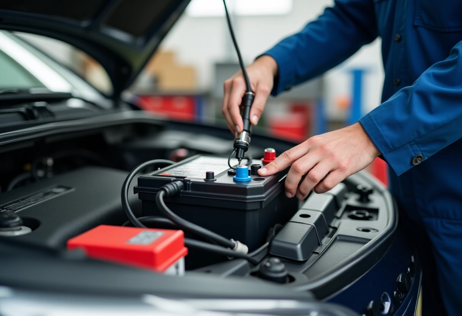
* **the red fuse box at pixel (135,247) longest visible dimension:** 15 centimetres.
* **foreground pick, the car battery at pixel (222,198) vs the red fuse box at pixel (135,247):** The red fuse box.
